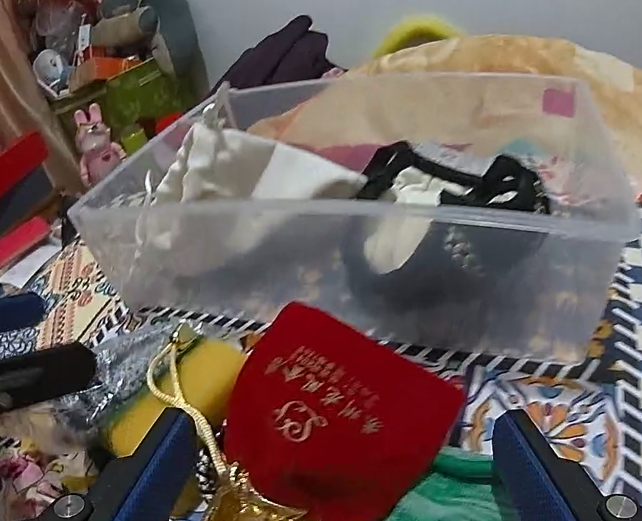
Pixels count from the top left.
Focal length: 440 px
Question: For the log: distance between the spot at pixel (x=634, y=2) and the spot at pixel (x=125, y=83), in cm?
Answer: About 177.9 cm.

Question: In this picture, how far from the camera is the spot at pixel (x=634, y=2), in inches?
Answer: About 38.9 in.

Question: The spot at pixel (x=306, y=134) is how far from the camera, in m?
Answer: About 0.314 m.

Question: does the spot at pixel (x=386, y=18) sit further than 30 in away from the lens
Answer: Yes.

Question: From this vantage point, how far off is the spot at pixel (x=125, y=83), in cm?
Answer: About 142.5 cm.

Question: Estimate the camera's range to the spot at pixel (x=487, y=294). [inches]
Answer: About 5.9 in.

